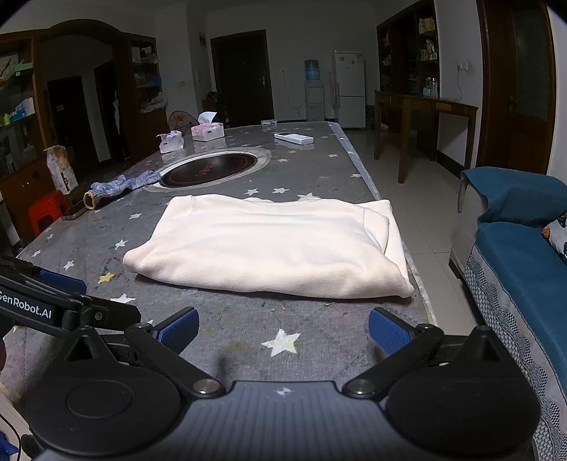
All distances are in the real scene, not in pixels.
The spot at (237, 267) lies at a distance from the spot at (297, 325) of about 0.07 m.
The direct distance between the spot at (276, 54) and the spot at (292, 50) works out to 0.28 m.
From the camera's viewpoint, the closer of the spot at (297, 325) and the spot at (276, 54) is the spot at (297, 325).
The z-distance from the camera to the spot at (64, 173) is 1.60 m.
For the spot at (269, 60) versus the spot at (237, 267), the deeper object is the spot at (269, 60).
